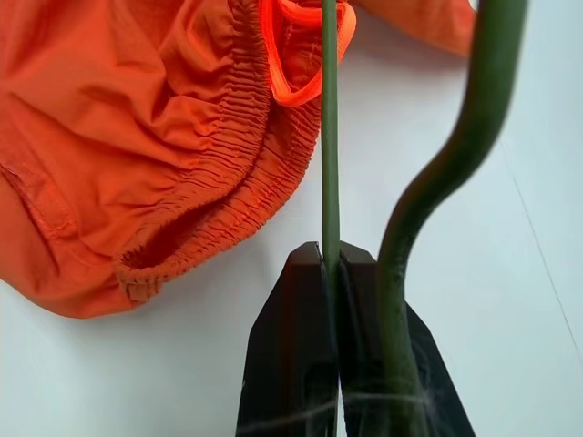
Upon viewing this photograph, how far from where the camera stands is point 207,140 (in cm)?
13.1

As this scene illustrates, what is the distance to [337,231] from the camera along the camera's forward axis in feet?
0.275

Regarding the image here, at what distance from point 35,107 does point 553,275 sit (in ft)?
1.181

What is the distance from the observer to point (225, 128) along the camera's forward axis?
130 mm

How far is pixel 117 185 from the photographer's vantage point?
131mm

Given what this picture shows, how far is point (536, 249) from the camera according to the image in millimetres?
284

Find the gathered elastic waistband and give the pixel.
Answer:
[231, 183]

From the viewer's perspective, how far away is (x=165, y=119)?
5.12 inches

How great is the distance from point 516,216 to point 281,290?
0.276 m

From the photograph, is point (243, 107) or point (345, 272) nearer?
point (345, 272)

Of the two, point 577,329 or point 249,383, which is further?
point 577,329

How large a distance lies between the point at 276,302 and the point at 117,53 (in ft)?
0.416

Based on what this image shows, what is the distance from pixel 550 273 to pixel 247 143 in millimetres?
287

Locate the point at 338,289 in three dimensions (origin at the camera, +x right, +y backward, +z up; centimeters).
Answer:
(1.1, -7.4, -1.5)

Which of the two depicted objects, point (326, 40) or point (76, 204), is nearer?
point (326, 40)

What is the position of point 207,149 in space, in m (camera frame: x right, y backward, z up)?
(-0.029, -0.130, 0.025)

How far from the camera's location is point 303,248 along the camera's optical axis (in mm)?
84

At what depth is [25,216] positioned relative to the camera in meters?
0.131
